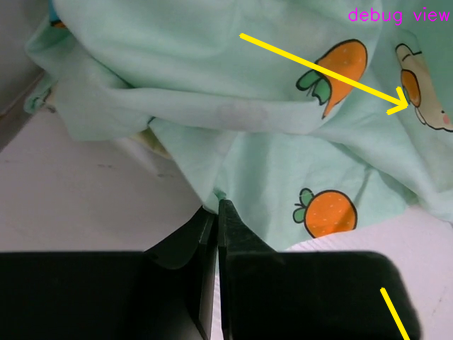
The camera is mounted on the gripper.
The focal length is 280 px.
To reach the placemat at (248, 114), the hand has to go right.
